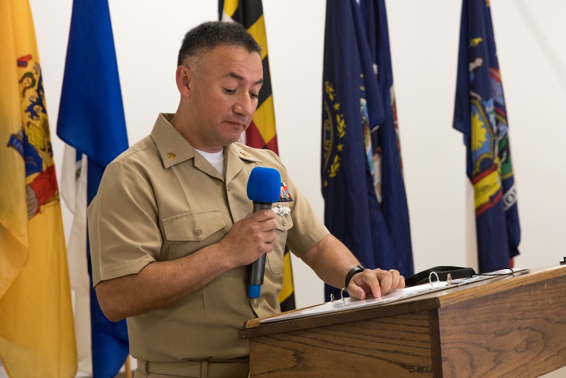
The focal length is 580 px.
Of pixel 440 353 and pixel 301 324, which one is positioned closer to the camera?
pixel 440 353

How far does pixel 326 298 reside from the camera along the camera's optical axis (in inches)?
126

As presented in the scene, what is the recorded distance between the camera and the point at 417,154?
465cm

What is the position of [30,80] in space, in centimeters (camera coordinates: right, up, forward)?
(-116, 50, 266)

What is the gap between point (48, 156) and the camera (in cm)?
265

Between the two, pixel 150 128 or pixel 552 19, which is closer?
pixel 150 128

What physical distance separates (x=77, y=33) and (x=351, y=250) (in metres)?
1.71

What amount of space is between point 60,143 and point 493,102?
259 cm

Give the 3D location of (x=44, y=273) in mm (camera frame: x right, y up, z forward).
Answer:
(-1069, -378, 2600)

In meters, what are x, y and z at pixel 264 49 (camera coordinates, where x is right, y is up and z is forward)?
(-0.10, 0.74, 3.06)

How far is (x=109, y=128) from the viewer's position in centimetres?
271

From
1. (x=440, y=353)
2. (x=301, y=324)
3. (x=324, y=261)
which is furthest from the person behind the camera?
(x=324, y=261)

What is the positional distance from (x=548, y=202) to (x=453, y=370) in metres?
4.02

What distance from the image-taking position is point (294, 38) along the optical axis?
415 centimetres

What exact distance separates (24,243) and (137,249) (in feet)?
4.12

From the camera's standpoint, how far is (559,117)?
4.62 m

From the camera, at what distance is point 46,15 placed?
11.0 ft

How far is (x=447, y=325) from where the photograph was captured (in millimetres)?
1049

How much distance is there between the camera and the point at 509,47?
4680 millimetres

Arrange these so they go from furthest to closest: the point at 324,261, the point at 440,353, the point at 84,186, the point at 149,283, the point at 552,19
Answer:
the point at 552,19 > the point at 84,186 > the point at 324,261 > the point at 149,283 > the point at 440,353

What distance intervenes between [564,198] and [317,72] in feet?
7.29

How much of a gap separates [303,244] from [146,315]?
59 cm

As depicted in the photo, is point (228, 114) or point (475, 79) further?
point (475, 79)
